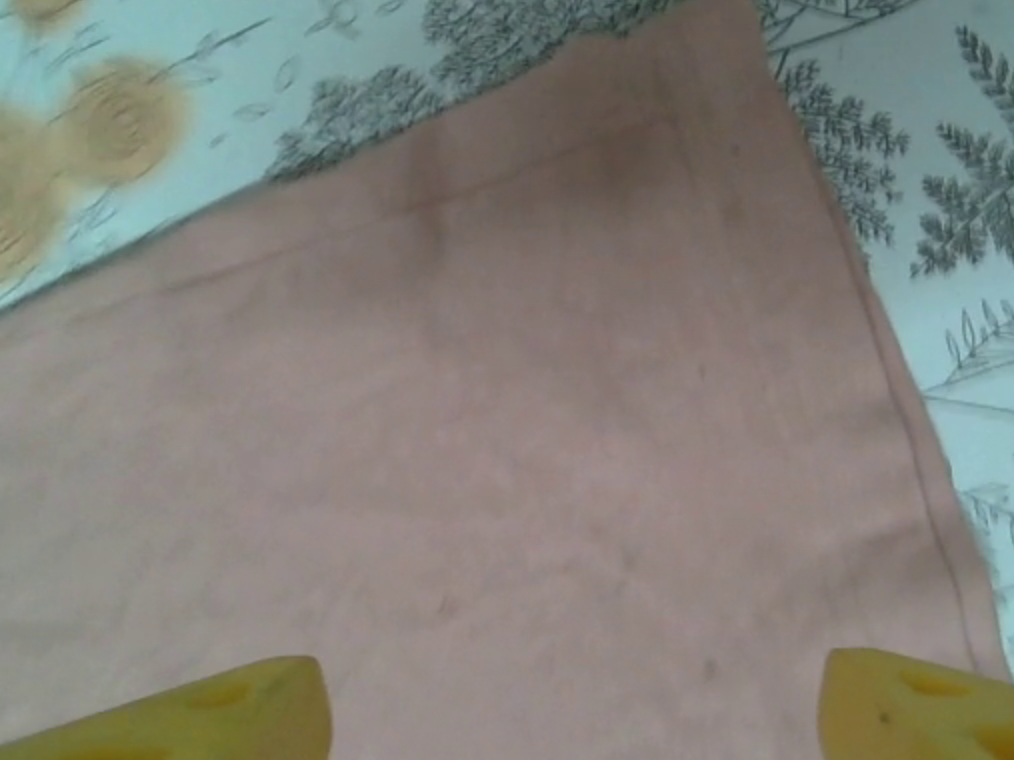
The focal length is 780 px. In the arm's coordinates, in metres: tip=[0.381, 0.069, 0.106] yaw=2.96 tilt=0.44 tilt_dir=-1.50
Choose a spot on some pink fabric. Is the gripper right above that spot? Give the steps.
Pink fabric: pixel (517, 417)
Where the gripper would land: (616, 539)
Offset right in the picture ≈ -0.023 m
Offset up in the picture ≈ 0.029 m
Picture right, in the arm's axes = (cos(yaw), sin(yaw)) = (cos(2.96), sin(2.96)) = (-0.984, 0.181)
Picture up, in the arm's axes = (-sin(yaw), cos(yaw)) = (-0.181, -0.984)
Move = offset right × picture right + offset up × picture up = -0.023 × (-0.984, 0.181) + 0.029 × (-0.181, -0.984) = (0.017, -0.033) m
Target = tip + move = (0.381, 0.069) + (0.017, -0.033) = (0.398, 0.036) m
Distance to move = √(0.017² + (-0.033)²) = 0.037 m
Lined up (within 0.02 m)? 0.037 ≥ 0.02, so no
